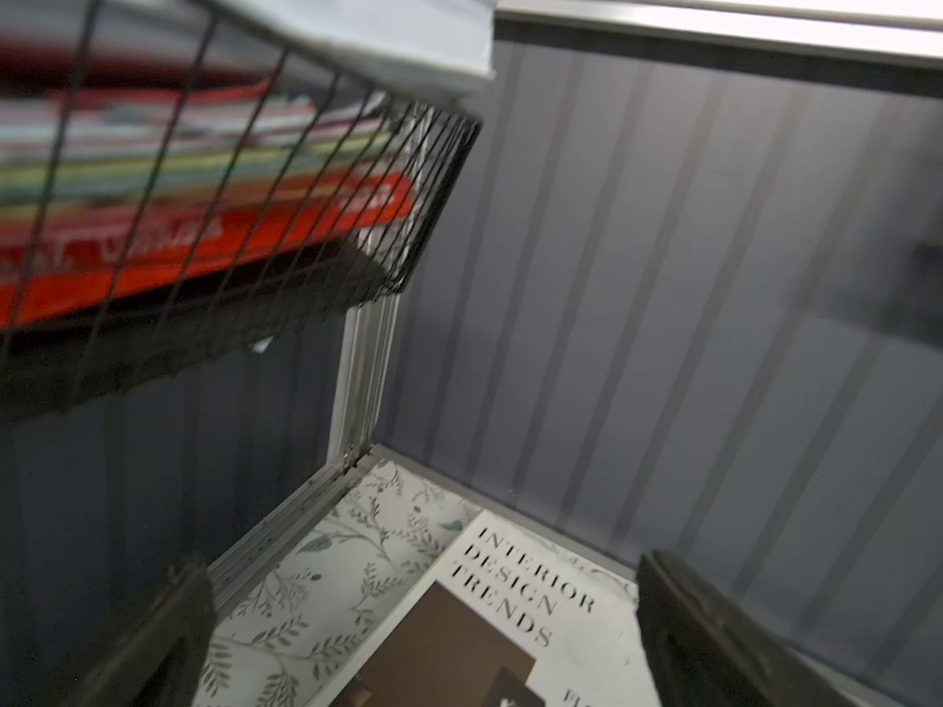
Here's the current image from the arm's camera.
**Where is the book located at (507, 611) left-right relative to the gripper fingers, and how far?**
6.3 centimetres right

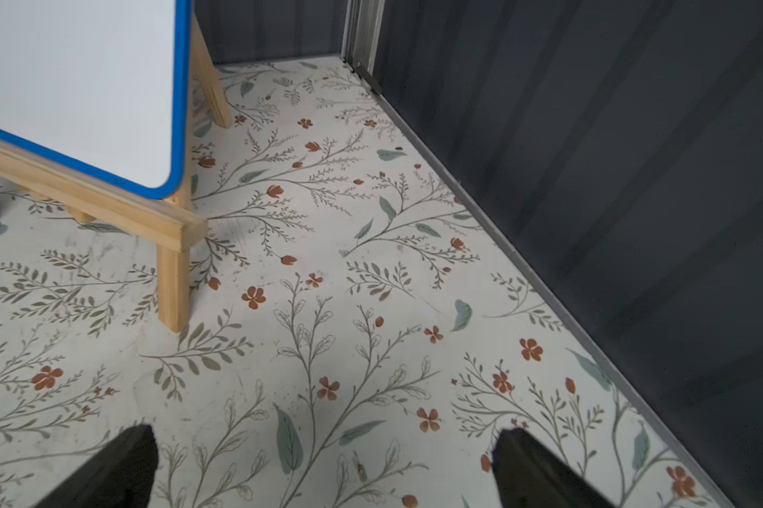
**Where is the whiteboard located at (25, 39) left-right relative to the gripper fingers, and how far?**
15.8 centimetres left

